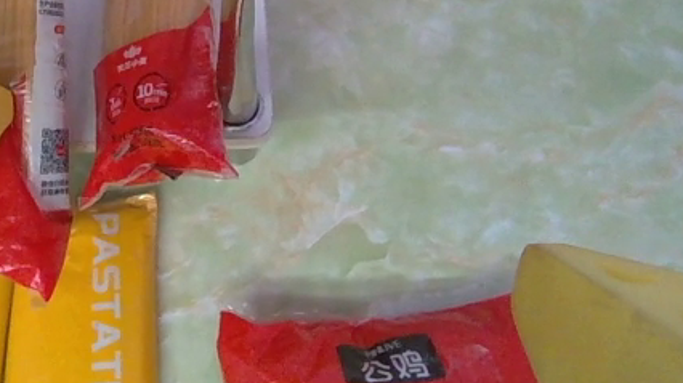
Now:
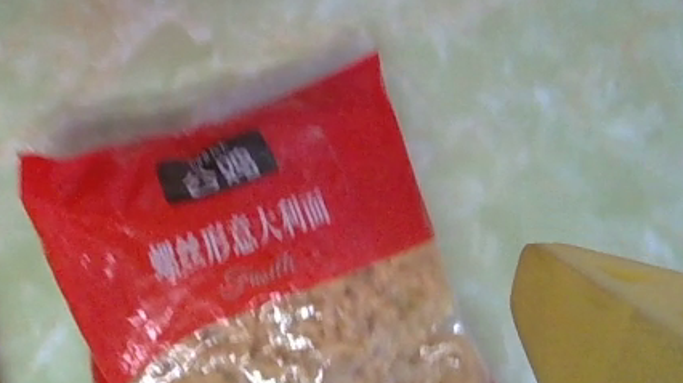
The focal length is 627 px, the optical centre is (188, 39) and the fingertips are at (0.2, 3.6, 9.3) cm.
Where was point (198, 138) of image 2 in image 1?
[373, 330]
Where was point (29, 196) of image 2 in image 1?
[225, 350]
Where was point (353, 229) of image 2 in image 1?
out of view
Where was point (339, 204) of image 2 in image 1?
out of view
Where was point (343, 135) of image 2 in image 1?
[507, 359]
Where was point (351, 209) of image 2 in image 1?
out of view
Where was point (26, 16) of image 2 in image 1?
[230, 192]
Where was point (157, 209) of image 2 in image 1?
out of view
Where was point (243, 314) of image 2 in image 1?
out of view
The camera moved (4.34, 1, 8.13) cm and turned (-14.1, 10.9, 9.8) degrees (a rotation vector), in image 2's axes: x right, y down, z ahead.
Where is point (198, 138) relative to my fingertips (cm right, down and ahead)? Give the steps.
Match in image 1: (373, 330)
Lens distortion: small
Without the rotation = (373, 330) rotated by (14.1, -10.9, -9.8) degrees = (269, 130)
Disparity in x = 269 − 198 = 71 px
Pixels from centre = 269 − 188 = 81 px
Depth = (focal length × move right − pixels from centre × move ahead) / disparity = (627 × 4.34 − 81 × 8.13) / 71 = (2721.18 − 658.53) / 71 = 2062.65 / 71 = 29.1 cm
Right of the camera = (x − centre x) × depth / focal length = (198 − 188) × 29.1 / 627 = 0.5 cm
Down from the camera = (y − centre y) × depth / focal length = (138 − 39) × 29.1 / 627 = 4.6 cm
Offset = (right, down, depth) − fingertips = (0.5, 4.6, 29.1) − (0.2, 3.6, 9.3) = (0.3, 1.0, 19.8) cm
Between the fingers? no
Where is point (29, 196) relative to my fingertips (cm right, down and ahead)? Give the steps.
Match in image 1: (225, 350)
Lens distortion: small
Without the rotation = (225, 350) rotated by (14.1, -10.9, -9.8) degrees = (143, 176)
Disparity in x = 143 − 29 = 114 px
Pixels from centre = 143 − 188 = -45 px
Depth = (focal length × move right − pixels from centre × move ahead) / disparity = (627 × 4.34 − (-45) × 8.13) / 114 = (2721.18 − (-365.85)) / 114 = 3087.03 / 114 = 27.1 cm
Right of the camera = (x − centre x) × depth / focal length = (29 − 188) × 27.1 / 627 = -6.9 cm
Down from the camera = (y − centre y) × depth / focal length = (196 − 39) × 27.1 / 627 = 6.8 cm
Offset = (right, down, depth) − fingertips = (-6.9, 6.8, 27.1) − (0.2, 3.6, 9.3) = (-7.1, 3.2, 17.8) cm
Between the fingers? no
